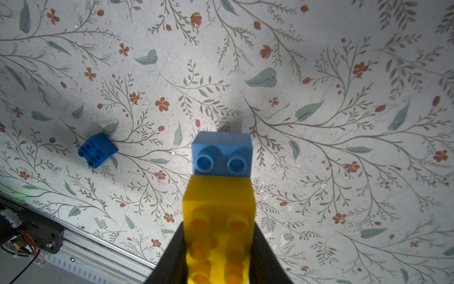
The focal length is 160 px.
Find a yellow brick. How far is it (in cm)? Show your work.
Position in the image: (218, 199)
Opposite edges: (184, 229), (253, 229)
Size in pixels = 253 − 184 = 69 px
Physical size ≈ 3.1 cm
Depth = focal length × physical size ÷ size in pixels = 160 × 3.1 ÷ 69 = 7.2 cm
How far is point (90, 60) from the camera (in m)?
0.187
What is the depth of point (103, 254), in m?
0.303
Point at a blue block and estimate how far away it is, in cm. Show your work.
Position in the image: (221, 150)
Opposite edges: (192, 152), (252, 155)
Size in pixels = √((252 − 192)² + (155 − 152)²) = 60 px
Physical size ≈ 3.2 cm
Depth = focal length × physical size ÷ size in pixels = 160 × 3.2 ÷ 60 = 8.5 cm
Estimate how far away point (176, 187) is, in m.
0.233
